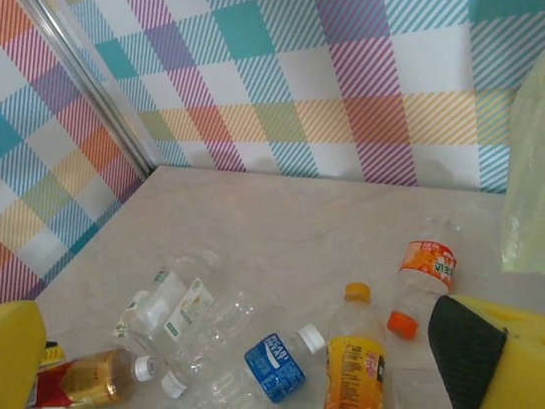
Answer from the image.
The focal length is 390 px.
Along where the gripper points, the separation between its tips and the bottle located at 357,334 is 23.2cm.
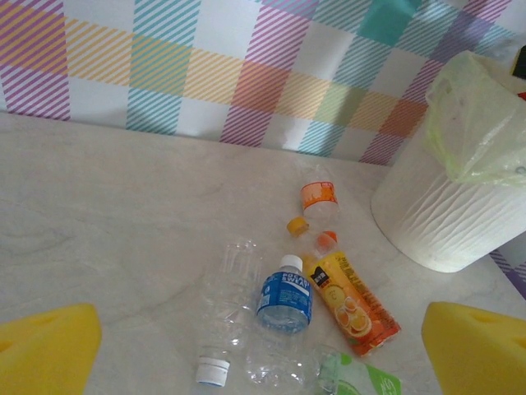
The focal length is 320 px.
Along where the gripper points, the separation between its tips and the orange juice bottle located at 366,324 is 21.2cm.
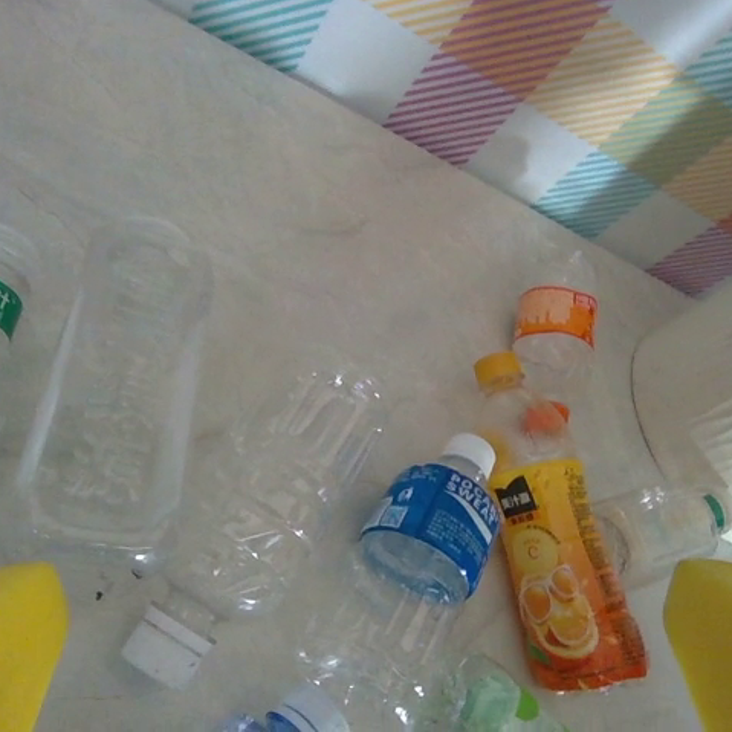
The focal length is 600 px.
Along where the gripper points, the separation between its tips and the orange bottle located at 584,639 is 15.4cm.
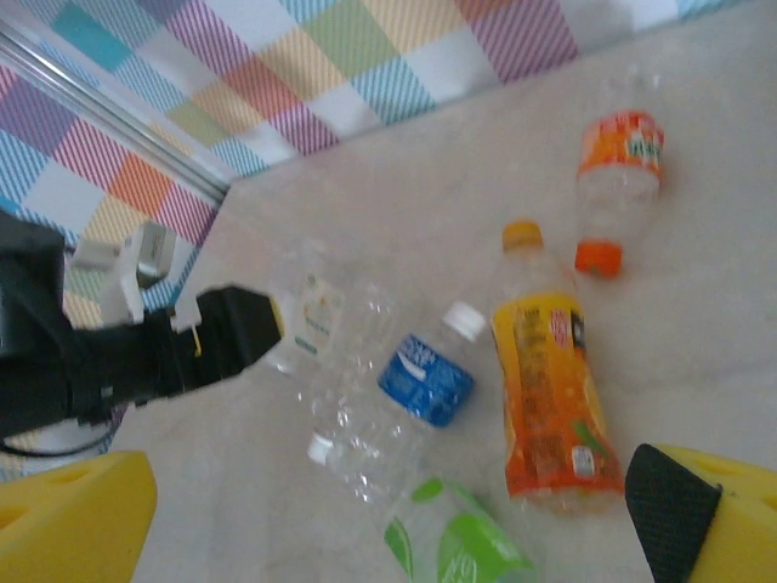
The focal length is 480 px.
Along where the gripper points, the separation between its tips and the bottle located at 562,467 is 11.9cm.
